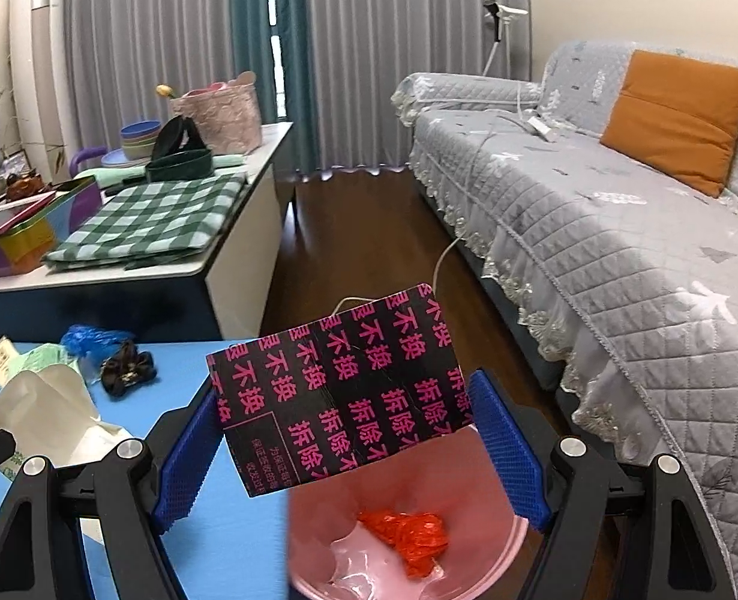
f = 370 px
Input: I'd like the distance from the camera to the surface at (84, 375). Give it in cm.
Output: 33.0 cm
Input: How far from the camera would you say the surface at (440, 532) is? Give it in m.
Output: 0.428 m
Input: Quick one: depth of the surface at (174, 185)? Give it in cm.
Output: 56.0 cm
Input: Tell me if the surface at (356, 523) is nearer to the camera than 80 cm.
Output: yes
